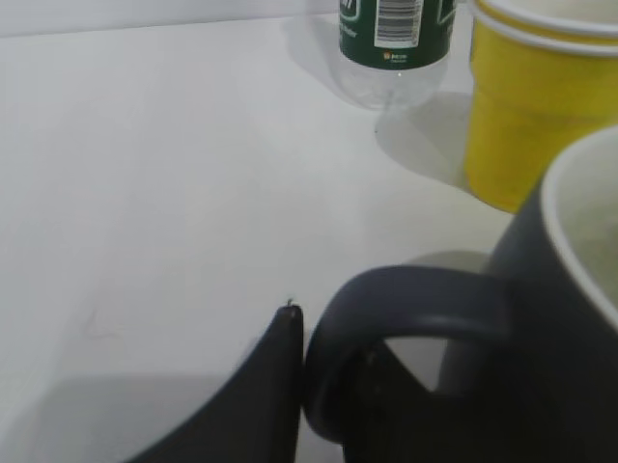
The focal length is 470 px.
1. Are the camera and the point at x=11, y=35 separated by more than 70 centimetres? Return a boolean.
false
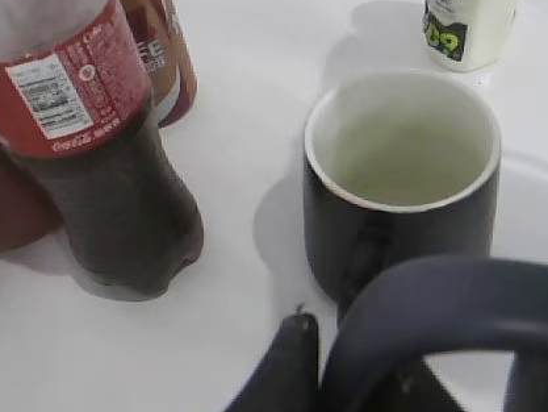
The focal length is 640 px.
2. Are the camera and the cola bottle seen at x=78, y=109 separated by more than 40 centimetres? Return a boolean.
false
